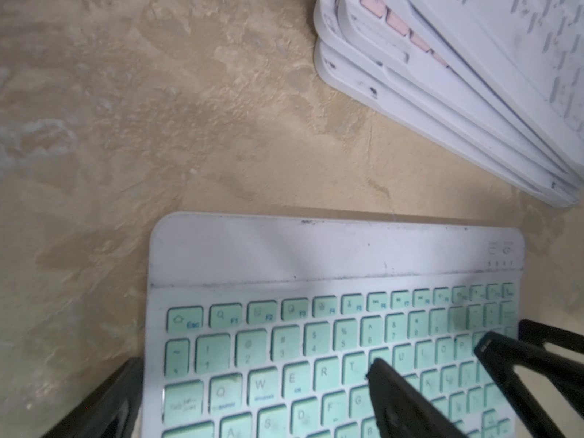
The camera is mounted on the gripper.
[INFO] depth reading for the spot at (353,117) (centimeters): 12.5
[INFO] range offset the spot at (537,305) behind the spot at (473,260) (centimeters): 4.2
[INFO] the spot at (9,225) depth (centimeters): 6.8
